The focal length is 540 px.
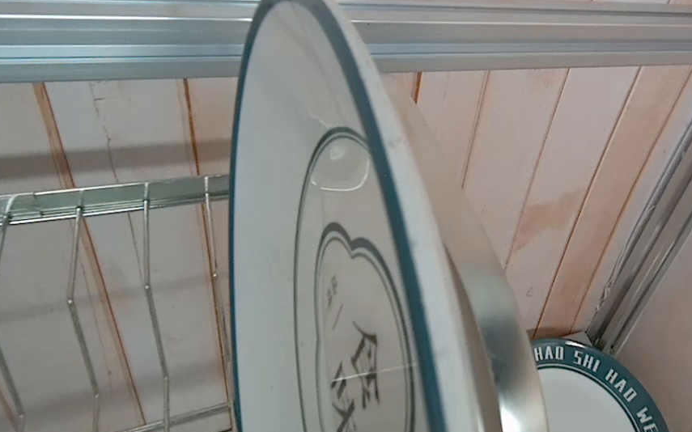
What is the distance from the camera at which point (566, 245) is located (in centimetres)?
52.9

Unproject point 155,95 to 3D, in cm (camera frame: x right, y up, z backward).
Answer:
(-10.3, 6.6, -34.3)

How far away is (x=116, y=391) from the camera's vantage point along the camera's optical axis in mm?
496

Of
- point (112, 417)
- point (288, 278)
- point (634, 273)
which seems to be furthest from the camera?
point (634, 273)

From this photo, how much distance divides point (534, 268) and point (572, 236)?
51 millimetres

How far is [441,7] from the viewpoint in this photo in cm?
32.3

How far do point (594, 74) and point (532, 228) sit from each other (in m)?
0.158

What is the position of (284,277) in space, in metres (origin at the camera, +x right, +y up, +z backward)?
(-0.019, -0.020, -0.204)

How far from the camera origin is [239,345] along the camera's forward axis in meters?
0.243

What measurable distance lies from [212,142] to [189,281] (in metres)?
0.117

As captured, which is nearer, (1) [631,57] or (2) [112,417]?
(1) [631,57]

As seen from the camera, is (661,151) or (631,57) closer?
(631,57)

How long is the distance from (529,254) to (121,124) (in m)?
0.362

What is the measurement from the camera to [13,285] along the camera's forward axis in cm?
41.5

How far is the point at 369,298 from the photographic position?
0.509 feet

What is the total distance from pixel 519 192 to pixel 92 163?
1.022ft

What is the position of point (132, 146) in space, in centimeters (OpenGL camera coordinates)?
(-12.0, 4.1, -36.4)

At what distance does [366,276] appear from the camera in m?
0.155

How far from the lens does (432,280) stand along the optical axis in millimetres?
72

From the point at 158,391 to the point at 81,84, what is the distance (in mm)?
264

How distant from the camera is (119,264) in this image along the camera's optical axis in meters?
0.419

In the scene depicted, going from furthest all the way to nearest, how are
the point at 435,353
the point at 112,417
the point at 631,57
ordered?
the point at 112,417, the point at 631,57, the point at 435,353

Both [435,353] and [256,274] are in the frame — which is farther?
[256,274]
